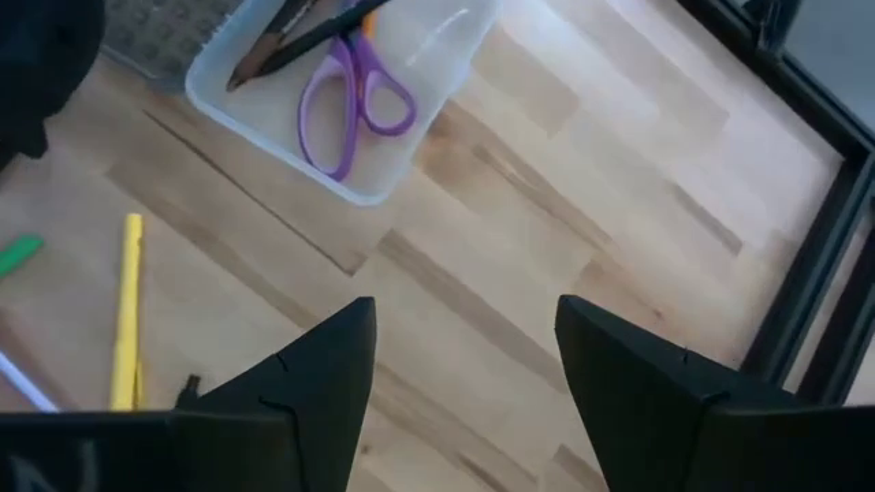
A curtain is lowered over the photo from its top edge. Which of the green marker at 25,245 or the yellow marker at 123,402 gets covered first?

the green marker

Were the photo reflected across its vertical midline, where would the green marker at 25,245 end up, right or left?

right

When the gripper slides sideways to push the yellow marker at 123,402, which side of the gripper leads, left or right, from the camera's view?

left

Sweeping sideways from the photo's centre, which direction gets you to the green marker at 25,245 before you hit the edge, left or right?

left

